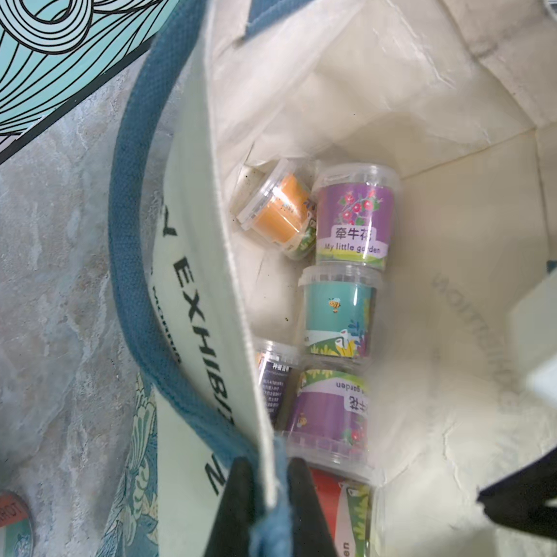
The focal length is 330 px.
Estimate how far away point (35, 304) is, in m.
0.32
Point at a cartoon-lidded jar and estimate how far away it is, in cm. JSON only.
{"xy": [353, 188], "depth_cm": 24.8}
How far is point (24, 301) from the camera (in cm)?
32.3
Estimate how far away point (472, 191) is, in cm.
22.7
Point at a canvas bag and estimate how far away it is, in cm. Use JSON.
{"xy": [446, 83], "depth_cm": 19.5}
